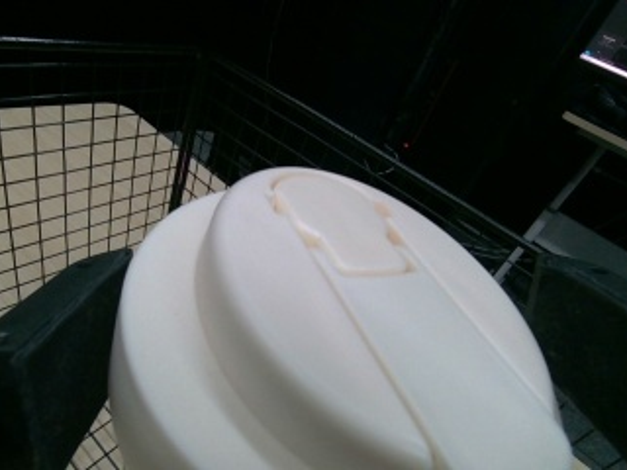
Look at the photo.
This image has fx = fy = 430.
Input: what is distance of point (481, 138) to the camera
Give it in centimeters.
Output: About 143.3 centimeters
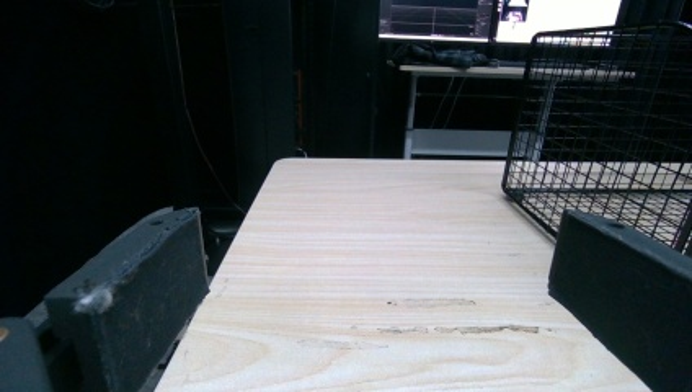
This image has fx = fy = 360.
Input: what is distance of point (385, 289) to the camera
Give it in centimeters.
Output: About 23.8 centimeters
